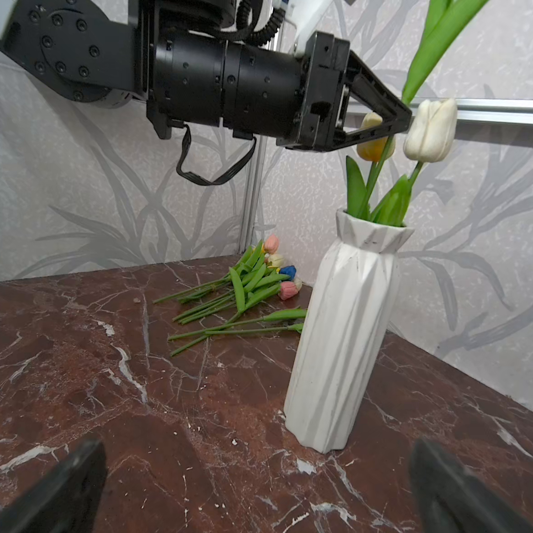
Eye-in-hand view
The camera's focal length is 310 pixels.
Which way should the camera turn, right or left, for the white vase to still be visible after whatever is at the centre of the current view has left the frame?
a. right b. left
a

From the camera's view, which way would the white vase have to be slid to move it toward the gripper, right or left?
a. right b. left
b

